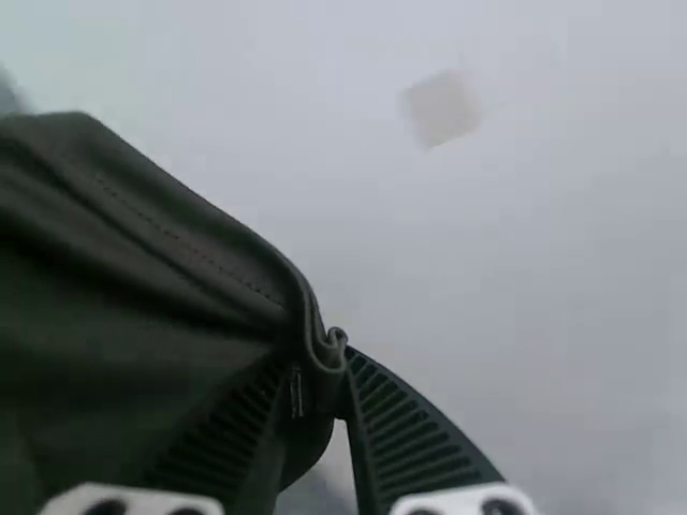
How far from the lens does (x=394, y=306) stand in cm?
50.7

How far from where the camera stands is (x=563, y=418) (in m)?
0.498

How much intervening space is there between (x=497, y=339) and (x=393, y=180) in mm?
196

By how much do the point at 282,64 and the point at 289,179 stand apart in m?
0.113

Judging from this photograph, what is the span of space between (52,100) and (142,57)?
4.07 inches

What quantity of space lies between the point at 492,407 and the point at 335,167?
0.970ft

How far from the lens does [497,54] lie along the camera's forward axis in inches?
19.06

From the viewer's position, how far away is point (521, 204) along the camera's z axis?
49.2 cm

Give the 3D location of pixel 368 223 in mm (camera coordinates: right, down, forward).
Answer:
(15, -36, 502)

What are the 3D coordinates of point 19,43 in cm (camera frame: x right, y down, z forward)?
(-32.1, -20.6, 46.1)

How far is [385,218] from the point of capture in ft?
1.645

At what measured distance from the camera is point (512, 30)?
481 millimetres

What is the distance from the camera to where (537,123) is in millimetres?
487

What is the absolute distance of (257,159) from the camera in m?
0.494

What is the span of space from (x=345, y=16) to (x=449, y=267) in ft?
0.897

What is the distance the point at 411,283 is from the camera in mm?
504

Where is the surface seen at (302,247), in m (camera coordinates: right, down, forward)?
(-0.054, -0.011, 0.506)

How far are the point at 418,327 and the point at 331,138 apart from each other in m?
0.215
